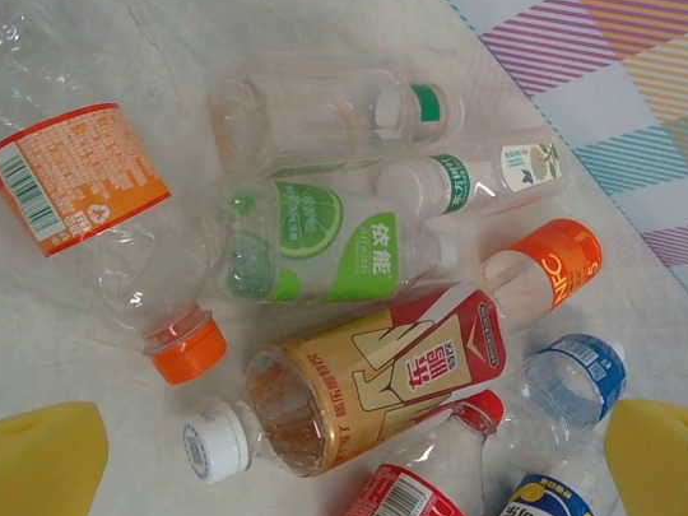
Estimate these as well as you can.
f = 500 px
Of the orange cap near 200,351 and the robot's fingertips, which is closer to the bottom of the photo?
the robot's fingertips
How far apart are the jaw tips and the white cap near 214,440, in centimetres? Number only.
13.1
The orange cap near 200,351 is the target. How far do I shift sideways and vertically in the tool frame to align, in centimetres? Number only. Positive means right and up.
-6.3, -6.0
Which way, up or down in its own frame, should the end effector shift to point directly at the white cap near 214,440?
down
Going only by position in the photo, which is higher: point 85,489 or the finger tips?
the finger tips
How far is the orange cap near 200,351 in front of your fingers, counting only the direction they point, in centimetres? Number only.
9.8
